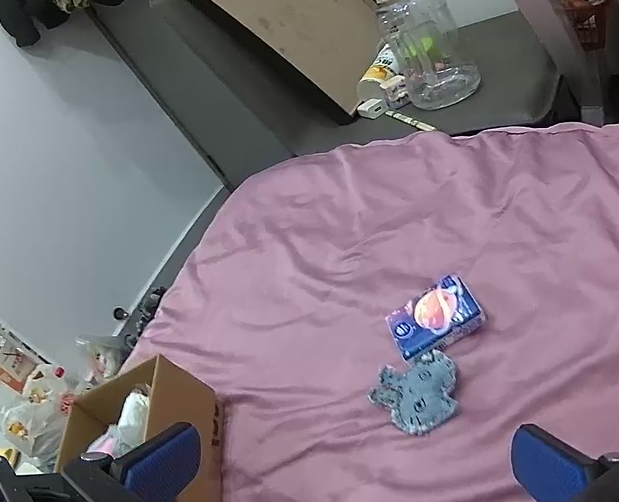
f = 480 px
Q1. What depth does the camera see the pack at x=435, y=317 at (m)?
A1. 0.375

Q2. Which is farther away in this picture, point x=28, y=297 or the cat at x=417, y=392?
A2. point x=28, y=297

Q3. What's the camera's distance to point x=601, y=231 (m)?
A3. 0.347

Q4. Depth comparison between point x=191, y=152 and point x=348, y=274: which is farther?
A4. point x=191, y=152

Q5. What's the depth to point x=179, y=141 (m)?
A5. 1.779

